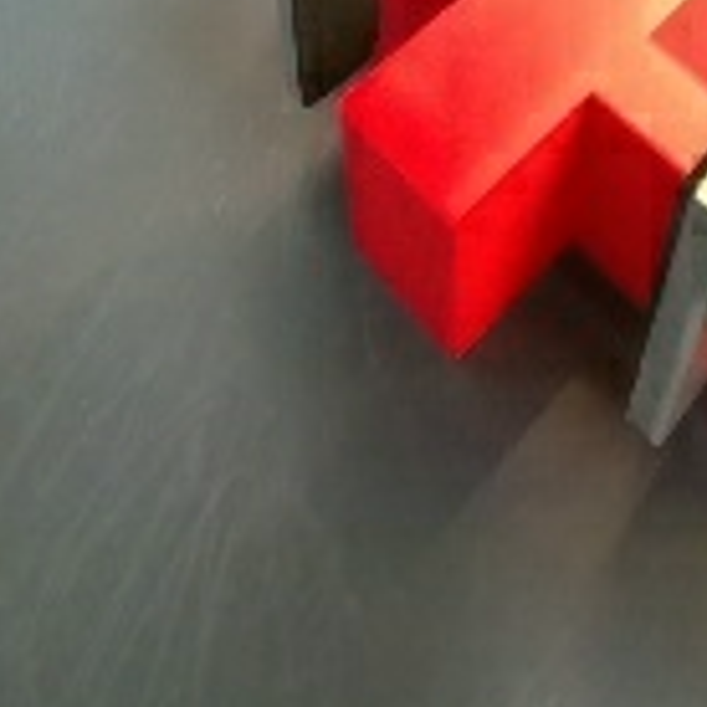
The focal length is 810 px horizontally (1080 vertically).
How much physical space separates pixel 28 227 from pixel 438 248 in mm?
93

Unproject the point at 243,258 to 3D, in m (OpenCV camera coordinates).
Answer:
(-0.022, -0.015, 0.168)

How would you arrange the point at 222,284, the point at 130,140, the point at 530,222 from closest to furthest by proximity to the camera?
the point at 530,222
the point at 222,284
the point at 130,140

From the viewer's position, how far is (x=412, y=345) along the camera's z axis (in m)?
0.15

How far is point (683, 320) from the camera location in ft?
0.38

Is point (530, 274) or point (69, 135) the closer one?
point (530, 274)

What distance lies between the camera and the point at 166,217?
175 mm

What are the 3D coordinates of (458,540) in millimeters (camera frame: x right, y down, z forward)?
(18, 24, 136)

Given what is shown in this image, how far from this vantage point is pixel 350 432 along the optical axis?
148mm

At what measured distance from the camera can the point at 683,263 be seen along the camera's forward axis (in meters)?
0.11

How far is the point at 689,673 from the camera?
12.2 cm

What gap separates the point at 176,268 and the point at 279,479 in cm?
4.4

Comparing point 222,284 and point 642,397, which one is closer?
point 642,397

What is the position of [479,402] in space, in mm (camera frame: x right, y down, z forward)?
(23, 7, 148)

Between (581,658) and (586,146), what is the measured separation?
0.07 meters

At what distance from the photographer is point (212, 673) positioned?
0.13 metres

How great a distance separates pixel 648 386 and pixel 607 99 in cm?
3.8

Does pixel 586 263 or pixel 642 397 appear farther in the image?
pixel 586 263

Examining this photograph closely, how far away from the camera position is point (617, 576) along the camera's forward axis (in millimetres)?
130

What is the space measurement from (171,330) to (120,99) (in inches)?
2.13

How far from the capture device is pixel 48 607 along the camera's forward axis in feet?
0.46

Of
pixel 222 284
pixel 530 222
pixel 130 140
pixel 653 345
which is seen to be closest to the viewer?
pixel 653 345
